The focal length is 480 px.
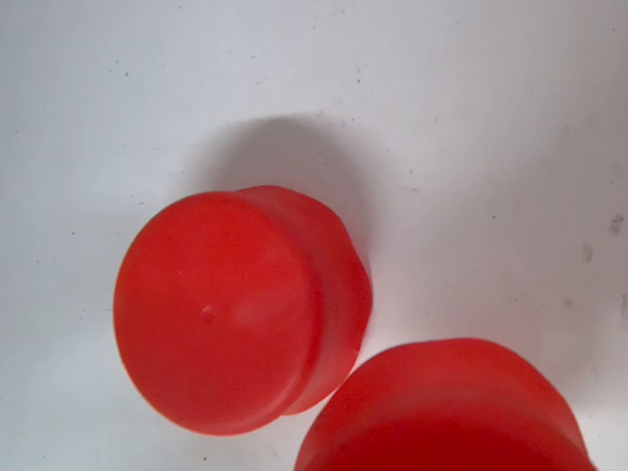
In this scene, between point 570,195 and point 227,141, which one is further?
point 227,141

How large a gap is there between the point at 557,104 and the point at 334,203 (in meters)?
0.077

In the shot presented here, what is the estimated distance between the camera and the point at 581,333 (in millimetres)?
130

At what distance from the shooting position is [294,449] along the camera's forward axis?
16.8cm

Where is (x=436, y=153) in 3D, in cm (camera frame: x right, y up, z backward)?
(3.9, 2.5, -14.9)

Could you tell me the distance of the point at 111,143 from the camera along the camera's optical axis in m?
0.198

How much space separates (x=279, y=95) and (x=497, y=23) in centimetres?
7.5

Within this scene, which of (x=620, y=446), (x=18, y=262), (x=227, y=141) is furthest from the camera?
(x=18, y=262)

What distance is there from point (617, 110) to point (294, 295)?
0.107m

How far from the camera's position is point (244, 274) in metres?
0.142

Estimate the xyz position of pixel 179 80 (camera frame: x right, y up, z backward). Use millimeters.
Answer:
(-44, 50, -187)

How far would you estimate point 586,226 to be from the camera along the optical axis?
0.427ft

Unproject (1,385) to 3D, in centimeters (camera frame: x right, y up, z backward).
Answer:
(-10.9, -5.1, -21.6)

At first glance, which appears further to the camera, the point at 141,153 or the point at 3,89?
the point at 3,89

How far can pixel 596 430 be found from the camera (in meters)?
0.128

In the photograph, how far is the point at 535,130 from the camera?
0.449 feet

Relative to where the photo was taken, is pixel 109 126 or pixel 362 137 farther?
pixel 109 126

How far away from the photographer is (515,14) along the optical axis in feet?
0.458

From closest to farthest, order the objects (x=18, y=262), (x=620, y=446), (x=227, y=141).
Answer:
(x=620, y=446) → (x=227, y=141) → (x=18, y=262)

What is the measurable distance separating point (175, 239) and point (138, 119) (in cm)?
6.2

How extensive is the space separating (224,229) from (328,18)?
74 mm

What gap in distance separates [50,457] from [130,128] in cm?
11.5

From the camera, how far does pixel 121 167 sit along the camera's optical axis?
19.6 centimetres
